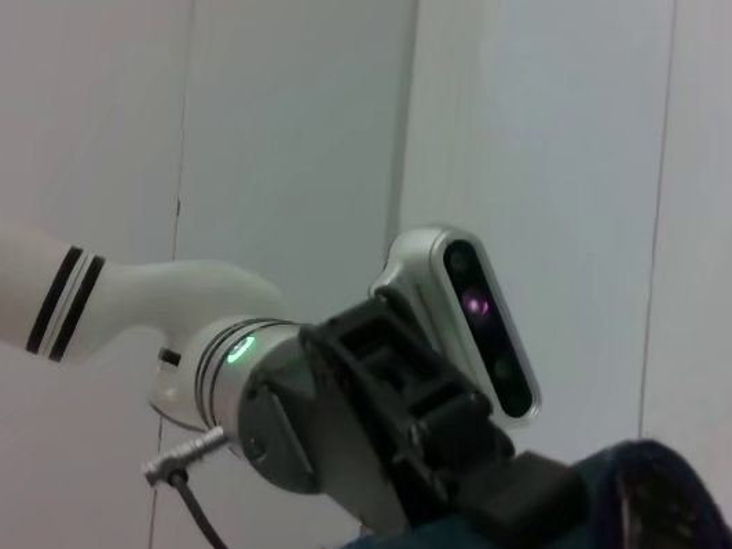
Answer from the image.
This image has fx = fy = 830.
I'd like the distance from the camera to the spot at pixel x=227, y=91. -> 1.48 m
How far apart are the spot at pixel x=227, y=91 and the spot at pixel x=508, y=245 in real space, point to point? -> 0.72 m
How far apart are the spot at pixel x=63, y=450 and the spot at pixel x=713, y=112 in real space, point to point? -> 1.25 m
